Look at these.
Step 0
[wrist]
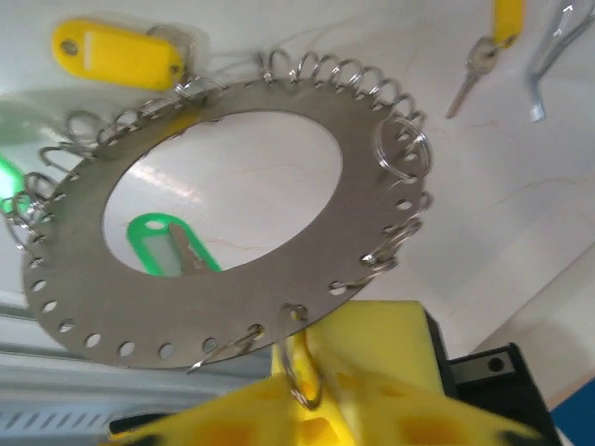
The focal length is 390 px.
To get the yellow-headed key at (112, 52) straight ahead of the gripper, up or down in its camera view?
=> Up.
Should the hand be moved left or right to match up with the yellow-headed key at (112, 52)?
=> Left.
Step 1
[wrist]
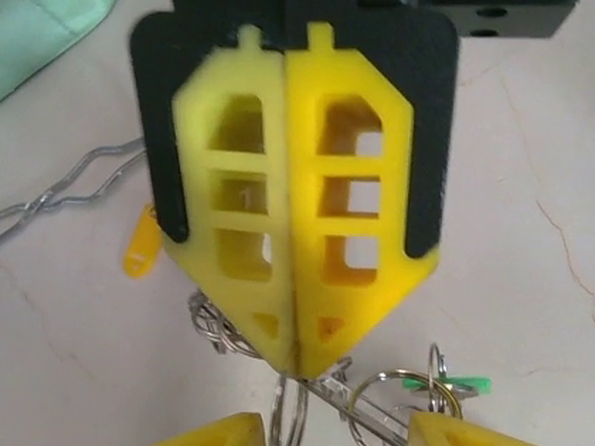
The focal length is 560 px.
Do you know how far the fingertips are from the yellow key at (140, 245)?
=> 26.1 cm.
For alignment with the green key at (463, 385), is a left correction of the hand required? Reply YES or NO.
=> NO.
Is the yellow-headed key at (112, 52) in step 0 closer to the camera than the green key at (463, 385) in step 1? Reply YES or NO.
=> YES.
